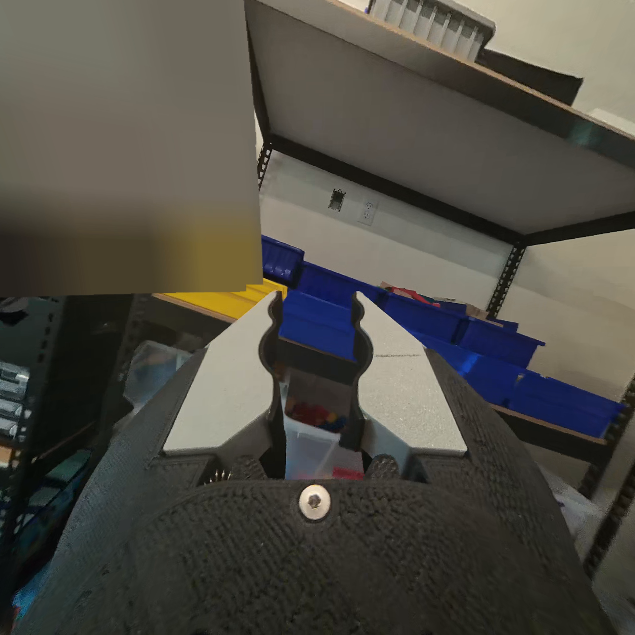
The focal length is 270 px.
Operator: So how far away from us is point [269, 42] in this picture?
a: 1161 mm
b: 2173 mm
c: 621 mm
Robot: c: 621 mm
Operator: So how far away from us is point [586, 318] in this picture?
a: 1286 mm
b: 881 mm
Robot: a: 1286 mm
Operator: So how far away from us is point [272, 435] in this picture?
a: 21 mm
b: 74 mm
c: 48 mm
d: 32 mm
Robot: b: 74 mm
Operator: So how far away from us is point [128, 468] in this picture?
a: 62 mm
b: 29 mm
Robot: a: 62 mm
